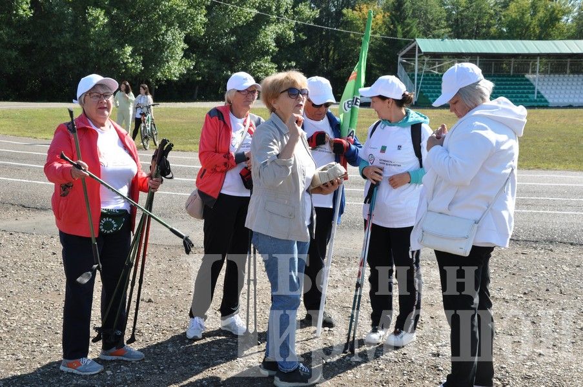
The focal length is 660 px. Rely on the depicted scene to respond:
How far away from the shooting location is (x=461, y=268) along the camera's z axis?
13.0 ft

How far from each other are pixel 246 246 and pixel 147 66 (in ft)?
138

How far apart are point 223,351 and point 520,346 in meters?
2.24

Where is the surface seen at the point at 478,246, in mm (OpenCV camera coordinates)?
(1124, 321, 3949)

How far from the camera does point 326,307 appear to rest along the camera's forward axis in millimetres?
5734

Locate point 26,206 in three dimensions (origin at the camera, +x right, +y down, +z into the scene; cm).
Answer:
(-399, 20, 988)

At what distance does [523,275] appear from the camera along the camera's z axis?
6.70m

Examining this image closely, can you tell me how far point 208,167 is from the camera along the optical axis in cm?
496

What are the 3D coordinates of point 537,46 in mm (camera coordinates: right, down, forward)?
(19985, -11986, 53250)

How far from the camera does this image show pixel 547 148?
19.7 meters

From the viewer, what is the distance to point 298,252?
425 centimetres

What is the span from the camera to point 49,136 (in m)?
19.6

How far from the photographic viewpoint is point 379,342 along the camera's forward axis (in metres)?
5.04

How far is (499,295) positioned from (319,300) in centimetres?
178

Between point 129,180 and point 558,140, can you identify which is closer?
point 129,180

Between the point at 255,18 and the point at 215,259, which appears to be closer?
the point at 215,259

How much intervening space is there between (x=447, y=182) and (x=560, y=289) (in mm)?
3000

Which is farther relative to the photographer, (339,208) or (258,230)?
(339,208)

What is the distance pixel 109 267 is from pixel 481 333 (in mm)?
2523

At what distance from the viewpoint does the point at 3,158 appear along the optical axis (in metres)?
14.8

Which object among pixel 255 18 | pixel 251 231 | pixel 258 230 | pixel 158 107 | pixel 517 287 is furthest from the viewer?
pixel 255 18

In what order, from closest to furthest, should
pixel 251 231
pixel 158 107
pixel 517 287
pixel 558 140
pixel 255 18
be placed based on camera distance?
pixel 251 231 < pixel 517 287 < pixel 558 140 < pixel 158 107 < pixel 255 18

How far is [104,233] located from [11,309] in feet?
5.50
